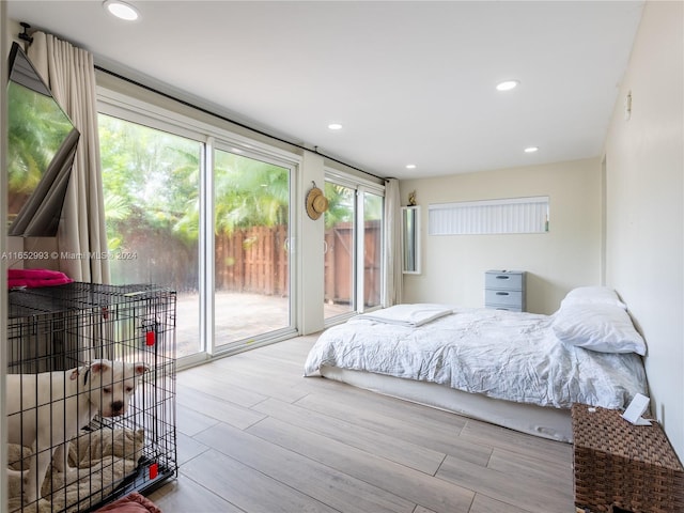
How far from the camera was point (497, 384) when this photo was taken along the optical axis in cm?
213

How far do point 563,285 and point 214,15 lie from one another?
519 centimetres

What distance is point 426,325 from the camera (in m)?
2.92

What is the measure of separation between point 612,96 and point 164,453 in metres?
3.99

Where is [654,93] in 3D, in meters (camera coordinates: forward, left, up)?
(1.67, -1.47, 0.77)

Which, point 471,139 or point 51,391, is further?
point 471,139

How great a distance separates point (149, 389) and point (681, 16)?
10.4 feet

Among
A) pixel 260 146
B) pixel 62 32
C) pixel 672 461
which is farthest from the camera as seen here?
pixel 260 146

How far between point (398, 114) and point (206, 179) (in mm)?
1873

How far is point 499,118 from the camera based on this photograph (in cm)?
333

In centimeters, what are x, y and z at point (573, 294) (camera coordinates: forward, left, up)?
(305, -199, -33)

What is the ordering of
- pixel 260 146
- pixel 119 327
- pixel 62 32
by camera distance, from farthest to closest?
pixel 260 146 → pixel 119 327 → pixel 62 32

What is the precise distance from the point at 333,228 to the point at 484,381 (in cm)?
337

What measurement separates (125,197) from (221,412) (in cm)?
175

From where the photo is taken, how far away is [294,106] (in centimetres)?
314

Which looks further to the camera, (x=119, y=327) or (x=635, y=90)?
(x=119, y=327)

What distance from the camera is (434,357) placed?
7.85ft

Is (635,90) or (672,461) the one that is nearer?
(672,461)

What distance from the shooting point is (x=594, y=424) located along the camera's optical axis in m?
1.56

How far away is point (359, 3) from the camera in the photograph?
5.97 ft

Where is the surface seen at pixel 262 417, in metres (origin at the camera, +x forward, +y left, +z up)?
(2.23, 0.50, -1.01)

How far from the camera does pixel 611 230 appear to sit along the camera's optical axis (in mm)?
3428

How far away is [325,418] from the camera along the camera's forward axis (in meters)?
2.23
